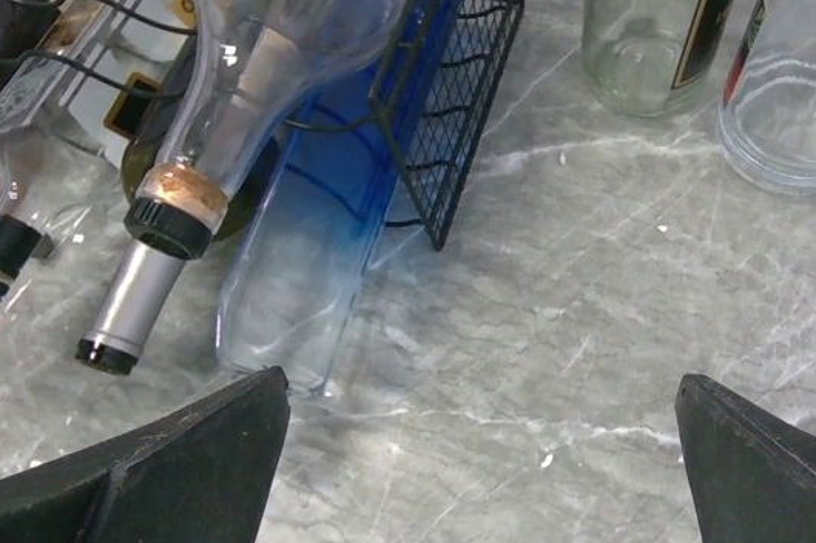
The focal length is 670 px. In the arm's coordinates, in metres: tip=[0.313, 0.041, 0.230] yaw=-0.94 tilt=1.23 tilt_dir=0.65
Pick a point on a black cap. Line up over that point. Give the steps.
Black cap: pixel (162, 225)
Where the gripper would land: (524, 485)
Gap right in the image ≈ -0.117 m
Gap up in the image ≈ 0.072 m
Image right, in the arm's axes = (cos(yaw), sin(yaw)) = (cos(-0.94), sin(-0.94)) = (0.590, -0.808)
Image up, in the arm's axes = (-sin(yaw), cos(yaw)) = (0.808, 0.590)
Move = gap right × image right + gap up × image up = -0.117 × (0.590, -0.808) + 0.072 × (0.808, 0.590) = (-0.011, 0.137) m
Goal = tip + move = (0.313, 0.041) + (-0.011, 0.137) = (0.302, 0.178) m
Distance to move = √((-0.011)² + 0.137²) = 0.137 m
Already lined up (within 0.02 m)? 0.137 ≥ 0.02, so no
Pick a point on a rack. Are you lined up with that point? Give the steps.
Rack: pixel (435, 159)
Where the gripper would land: (524, 485)
Gap right in the image ≈ -0.050 m
Gap up in the image ≈ 0.190 m
Image right, in the arm's axes = (cos(yaw), sin(yaw)) = (cos(-0.94), sin(-0.94)) = (0.590, -0.808)
Image up, in the arm's axes = (-sin(yaw), cos(yaw)) = (0.808, 0.590)
Move = gap right × image right + gap up × image up = -0.050 × (0.590, -0.808) + 0.190 × (0.808, 0.590) = (0.124, 0.152) m
Goal = tip + move = (0.313, 0.041) + (0.124, 0.152) = (0.437, 0.193) m
Distance to move = √(0.124² + 0.152²) = 0.196 m
Lined up (within 0.02 m)? 0.196 ≥ 0.02, so no
